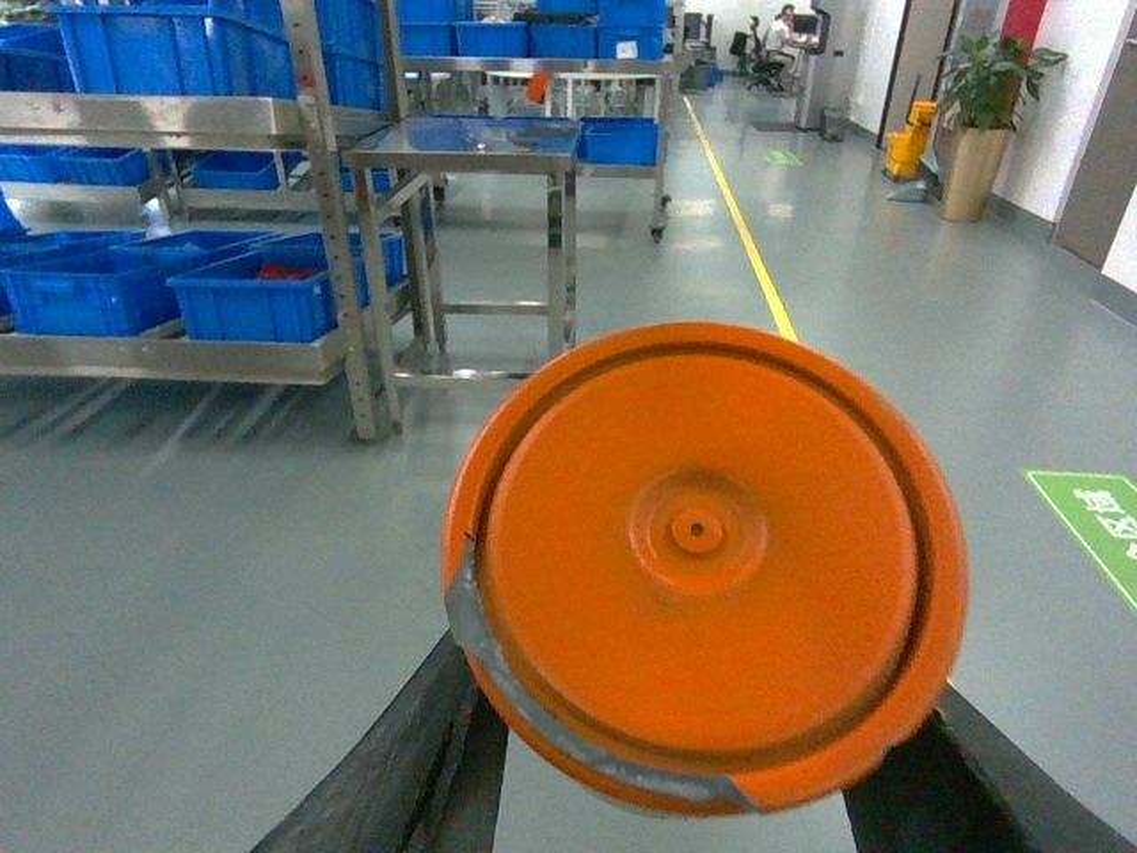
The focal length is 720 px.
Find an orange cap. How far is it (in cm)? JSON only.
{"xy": [713, 528], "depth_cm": 6.7}
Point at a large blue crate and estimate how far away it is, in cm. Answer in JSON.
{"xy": [100, 294], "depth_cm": 176.3}
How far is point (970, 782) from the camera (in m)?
0.063
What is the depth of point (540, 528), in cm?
6.8
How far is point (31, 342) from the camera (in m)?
1.763
